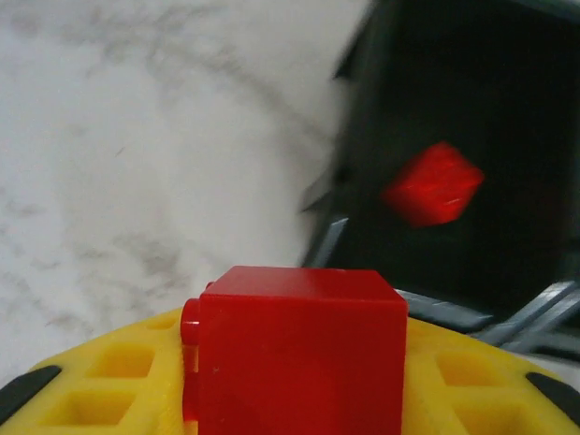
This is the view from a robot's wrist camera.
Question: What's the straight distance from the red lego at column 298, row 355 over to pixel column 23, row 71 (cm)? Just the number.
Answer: 24.6

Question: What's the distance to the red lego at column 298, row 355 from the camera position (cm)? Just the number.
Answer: 5.6

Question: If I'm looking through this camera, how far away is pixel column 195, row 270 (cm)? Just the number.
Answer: 21.2

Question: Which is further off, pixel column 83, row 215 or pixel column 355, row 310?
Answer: pixel column 83, row 215

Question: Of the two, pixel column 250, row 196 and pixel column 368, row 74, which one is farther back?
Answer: pixel column 250, row 196

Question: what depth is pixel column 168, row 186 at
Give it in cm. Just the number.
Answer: 21.6

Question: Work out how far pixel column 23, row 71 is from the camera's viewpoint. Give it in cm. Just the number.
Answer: 21.2

